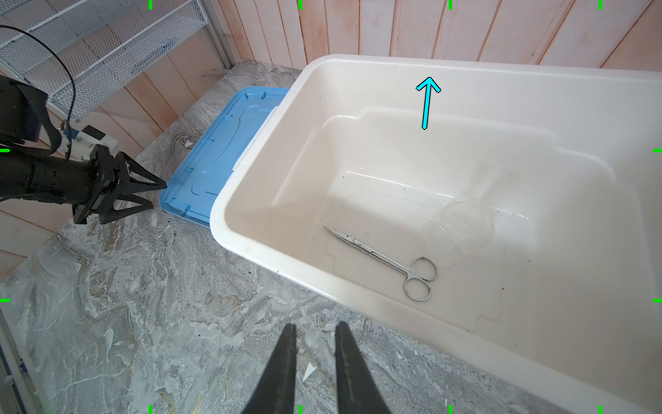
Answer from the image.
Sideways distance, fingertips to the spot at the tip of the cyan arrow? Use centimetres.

right: 12

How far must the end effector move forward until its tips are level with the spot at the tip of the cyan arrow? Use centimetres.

21

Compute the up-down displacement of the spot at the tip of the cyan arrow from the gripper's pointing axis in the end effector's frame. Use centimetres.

up: 9

